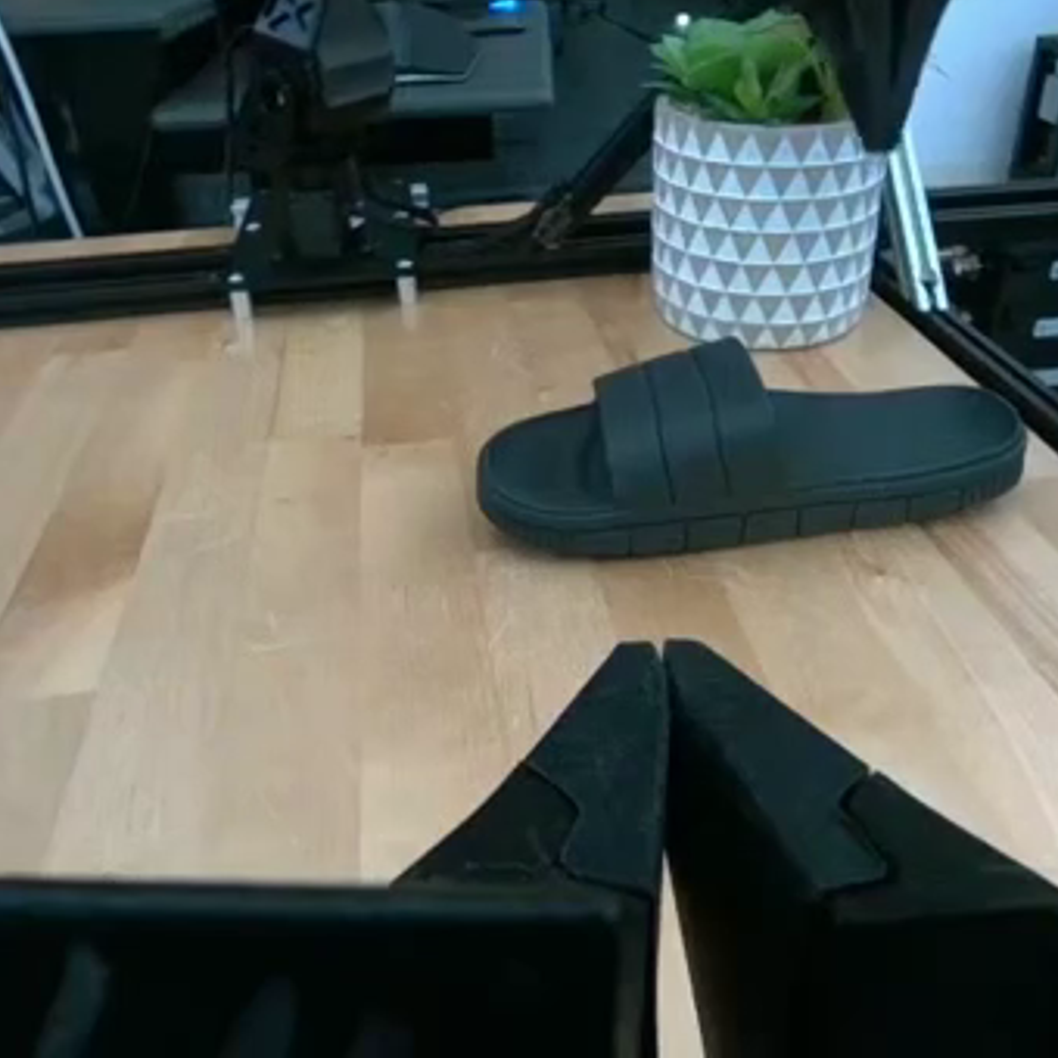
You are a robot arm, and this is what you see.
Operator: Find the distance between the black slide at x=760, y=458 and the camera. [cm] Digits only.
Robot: 40.5
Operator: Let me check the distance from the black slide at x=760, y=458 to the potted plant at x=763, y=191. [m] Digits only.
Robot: 0.222
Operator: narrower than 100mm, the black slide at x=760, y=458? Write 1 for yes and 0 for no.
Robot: 1
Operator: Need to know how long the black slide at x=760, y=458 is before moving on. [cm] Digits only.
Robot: 24.2
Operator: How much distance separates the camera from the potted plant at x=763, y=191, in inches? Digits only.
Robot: 22.0
